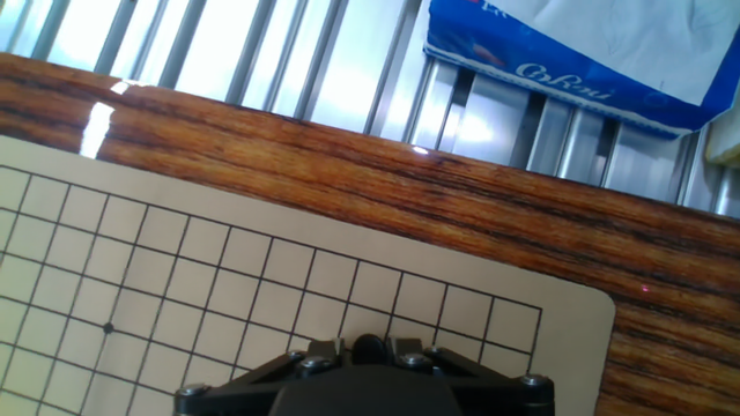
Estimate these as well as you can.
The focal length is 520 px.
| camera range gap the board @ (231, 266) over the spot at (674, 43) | 42mm |
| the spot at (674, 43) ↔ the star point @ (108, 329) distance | 308mm |
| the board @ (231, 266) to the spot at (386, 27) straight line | 156mm |
